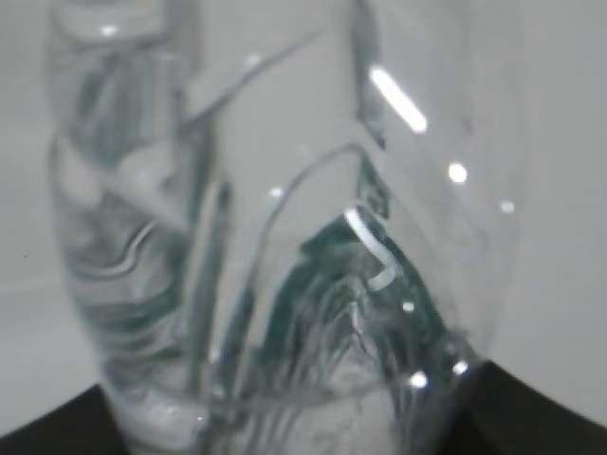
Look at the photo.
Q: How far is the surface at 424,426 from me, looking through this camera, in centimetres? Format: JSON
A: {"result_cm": 9.1}
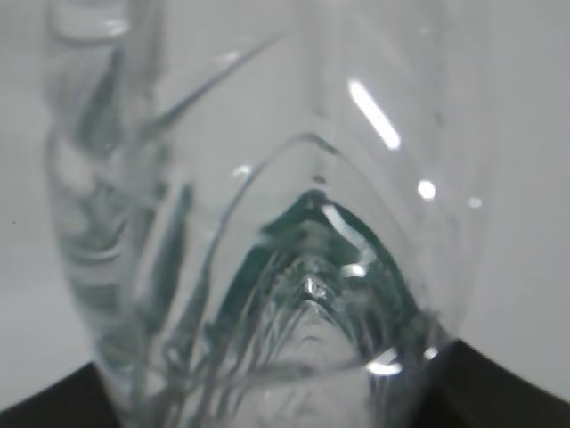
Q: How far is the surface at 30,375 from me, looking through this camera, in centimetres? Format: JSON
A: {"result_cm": 27.2}
